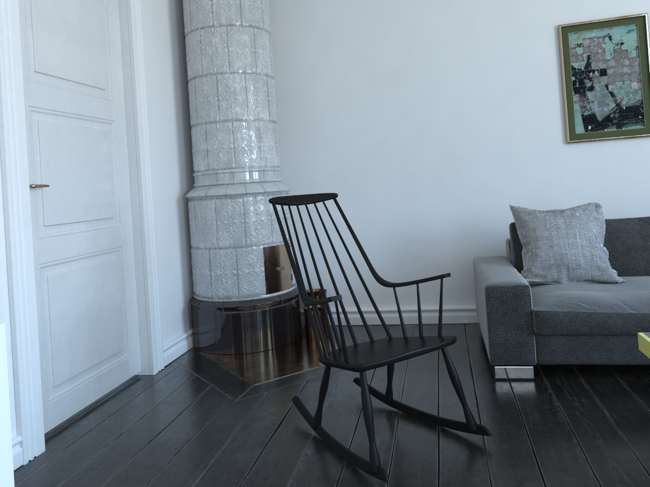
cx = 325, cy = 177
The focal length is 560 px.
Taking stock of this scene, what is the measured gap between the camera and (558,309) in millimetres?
2749

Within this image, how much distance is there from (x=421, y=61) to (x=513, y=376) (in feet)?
7.28

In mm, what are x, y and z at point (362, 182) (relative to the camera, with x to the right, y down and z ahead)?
(278, 40, 4107)

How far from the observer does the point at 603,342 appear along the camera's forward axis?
2709mm

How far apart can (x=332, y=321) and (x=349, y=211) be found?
1692 millimetres

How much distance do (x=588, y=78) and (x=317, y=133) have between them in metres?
1.92

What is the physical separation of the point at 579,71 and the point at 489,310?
1936mm

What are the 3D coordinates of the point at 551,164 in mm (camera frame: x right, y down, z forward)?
(1562, -85, 3846)

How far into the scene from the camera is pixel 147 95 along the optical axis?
3480mm

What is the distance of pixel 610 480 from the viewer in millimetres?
1850

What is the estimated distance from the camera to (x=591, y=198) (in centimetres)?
379

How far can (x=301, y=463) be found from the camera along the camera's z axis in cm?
211

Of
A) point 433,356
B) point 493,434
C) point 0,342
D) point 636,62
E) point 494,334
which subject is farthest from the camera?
point 636,62

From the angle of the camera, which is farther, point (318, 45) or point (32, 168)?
point (318, 45)

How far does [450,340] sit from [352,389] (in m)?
0.83

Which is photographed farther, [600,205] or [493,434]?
[600,205]

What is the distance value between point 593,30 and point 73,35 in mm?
3256

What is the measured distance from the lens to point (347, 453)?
6.89 ft

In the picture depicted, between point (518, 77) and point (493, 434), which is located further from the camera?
point (518, 77)

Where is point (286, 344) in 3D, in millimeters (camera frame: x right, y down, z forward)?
(-254, 1109, 3694)

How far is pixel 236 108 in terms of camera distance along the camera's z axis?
367cm

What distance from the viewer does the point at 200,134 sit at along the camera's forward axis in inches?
147

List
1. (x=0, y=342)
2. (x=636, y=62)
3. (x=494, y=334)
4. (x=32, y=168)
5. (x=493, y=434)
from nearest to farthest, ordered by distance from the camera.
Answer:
(x=0, y=342) → (x=493, y=434) → (x=32, y=168) → (x=494, y=334) → (x=636, y=62)
